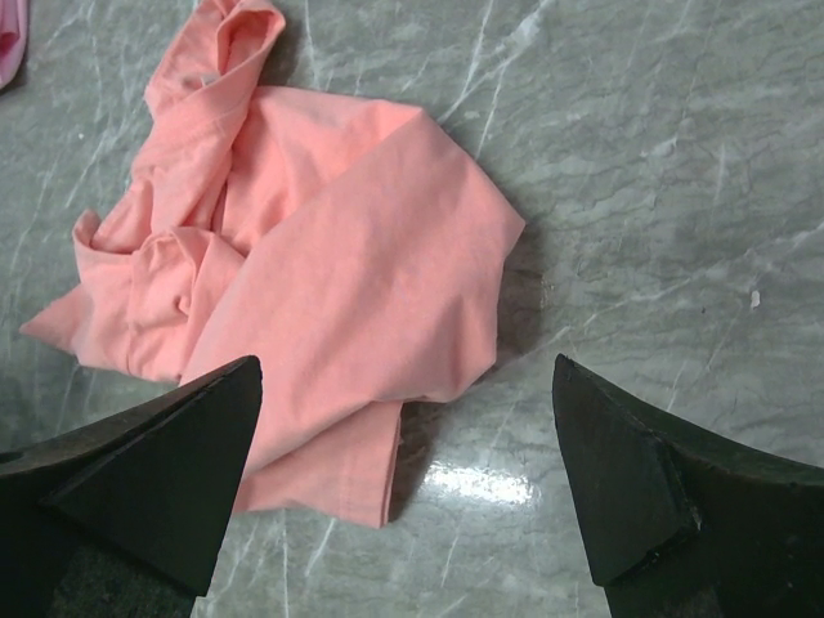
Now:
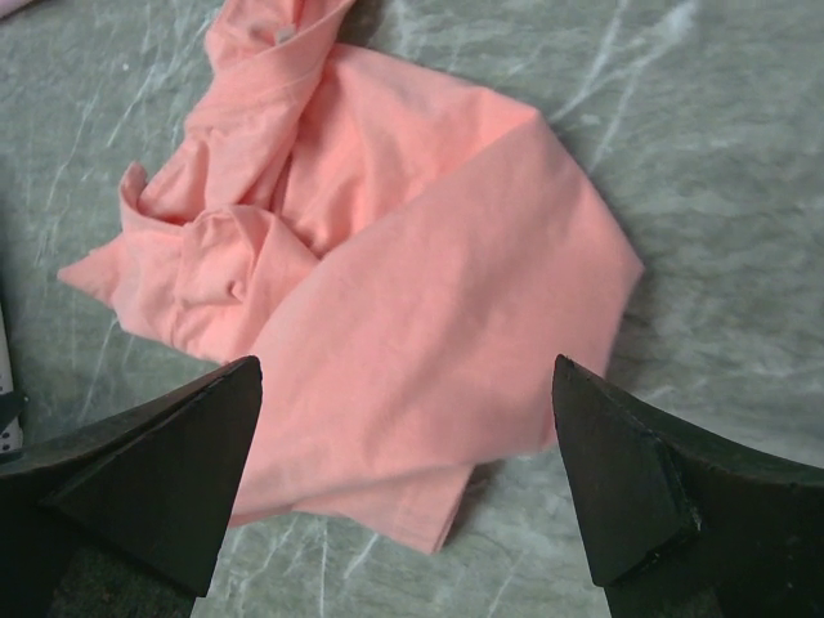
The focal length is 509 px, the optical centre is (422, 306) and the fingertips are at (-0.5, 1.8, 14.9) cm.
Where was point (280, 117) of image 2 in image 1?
[212, 148]
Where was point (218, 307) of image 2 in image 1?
[169, 327]
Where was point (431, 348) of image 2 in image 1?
[345, 309]
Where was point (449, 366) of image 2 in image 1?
[362, 322]
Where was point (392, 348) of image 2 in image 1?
[311, 315]
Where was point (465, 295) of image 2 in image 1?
[371, 261]
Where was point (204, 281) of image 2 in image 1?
[153, 302]
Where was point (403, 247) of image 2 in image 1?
[316, 229]
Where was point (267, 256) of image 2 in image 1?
[207, 267]
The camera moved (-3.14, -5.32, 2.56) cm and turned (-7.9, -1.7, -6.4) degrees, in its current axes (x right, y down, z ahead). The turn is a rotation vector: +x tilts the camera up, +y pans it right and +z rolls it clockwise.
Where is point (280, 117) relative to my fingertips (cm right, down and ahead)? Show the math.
Same point in image 1: (212, 148)
Lens distortion: small
Corrected for the turn = (212, 148) rotated by (7.9, 1.7, 6.4) degrees = (242, 46)
Disparity in y = 46 − 117 = -71 px
Pixels from centre = 46 − 306 = -260 px
Depth = (focal length × move down − pixels from centre × move ahead) / disparity = (509 × (-5.32) − (-260) × 2.56) / (-71) = (-2707.88 − (-665.6)) / (-71) = -2042.28 / (-71) = 28.8 cm
Right of the camera = (x − centre x) × depth / focal length = (280 − 422) × 28.8 / 509 = -8.0 cm
Down from the camera = (y − centre y) × depth / focal length = (117 − 306) × 28.8 / 509 = -10.7 cm
Offset = (right, down, depth) − fingertips = (-8.0, -10.7, 28.8) − (-0.5, 1.8, 14.9) = (-7.5, -12.5, 13.9) cm
If I closed now, would that point be between the fingertips? no
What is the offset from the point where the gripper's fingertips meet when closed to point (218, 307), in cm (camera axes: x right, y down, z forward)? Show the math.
Same point in image 1: (169, 327)
Lens distortion: small
Corrected for the turn = (169, 327) rotated by (7.9, 1.7, 6.4) degrees = (189, 230)
Disparity in y = 230 − 307 = -77 px
Pixels from centre = 230 − 306 = -76 px
Depth = (focal length × move down − pixels from centre × move ahead) / disparity = (509 × (-5.32) − (-76) × 2.56) / (-77) = (-2707.88 − (-194.56)) / (-77) = -2513.32 / (-77) = 32.6 cm
Right of the camera = (x − centre x) × depth / focal length = (218 − 422) × 32.6 / 509 = -13.1 cm
Down from the camera = (y − centre y) × depth / focal length = (307 − 306) × 32.6 / 509 = 0.1 cm
Offset = (right, down, depth) − fingertips = (-13.1, 0.1, 32.6) − (-0.5, 1.8, 14.9) = (-12.6, -1.7, 17.7) cm
If I closed now, would that point be between the fingertips? no
